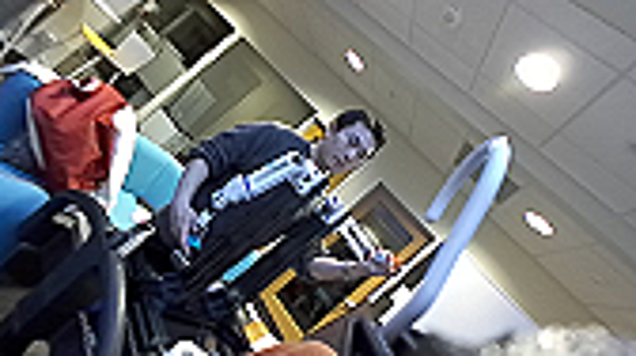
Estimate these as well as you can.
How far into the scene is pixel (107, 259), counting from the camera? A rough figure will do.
around 60 centimetres

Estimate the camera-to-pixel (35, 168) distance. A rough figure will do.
around 145 centimetres

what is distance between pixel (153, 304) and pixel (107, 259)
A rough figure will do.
around 32 centimetres

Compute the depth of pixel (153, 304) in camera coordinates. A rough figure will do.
around 87 centimetres

